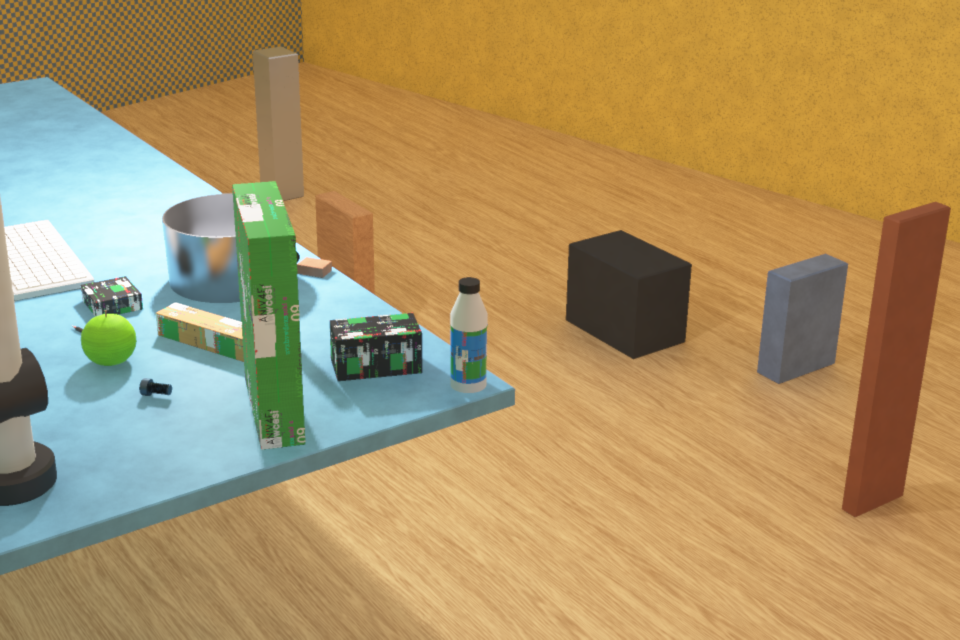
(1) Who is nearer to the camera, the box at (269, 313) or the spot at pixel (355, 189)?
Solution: box at (269, 313)
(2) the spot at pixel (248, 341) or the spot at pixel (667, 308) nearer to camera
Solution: spot at pixel (248, 341)
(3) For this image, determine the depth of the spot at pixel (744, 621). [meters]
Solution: 2.79
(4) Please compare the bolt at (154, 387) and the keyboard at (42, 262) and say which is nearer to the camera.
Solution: bolt
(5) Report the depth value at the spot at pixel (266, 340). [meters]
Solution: 1.77
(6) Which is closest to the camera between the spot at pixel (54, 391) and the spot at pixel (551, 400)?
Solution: spot at pixel (54, 391)
